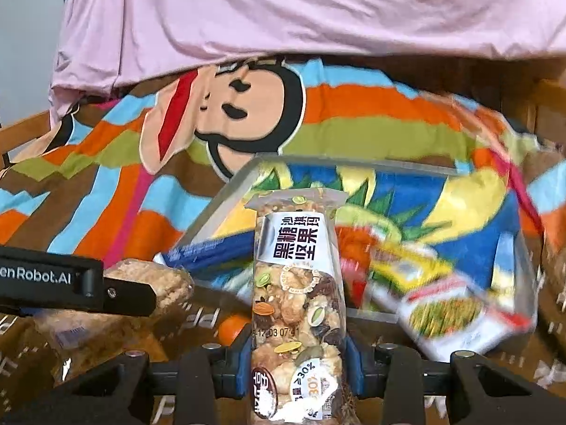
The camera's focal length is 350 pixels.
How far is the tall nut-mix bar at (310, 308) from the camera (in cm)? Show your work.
Physical size ≈ 3.4 cm
Edges: (252, 310), (345, 307)
Apparent size = √((345 − 252)² + (310 − 307)²) = 93 px
Distance = focal length × physical size / apparent size = 350 × 3.4 / 93 = 12.8 cm
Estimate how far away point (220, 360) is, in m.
0.10
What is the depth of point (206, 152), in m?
0.51
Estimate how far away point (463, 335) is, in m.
0.21
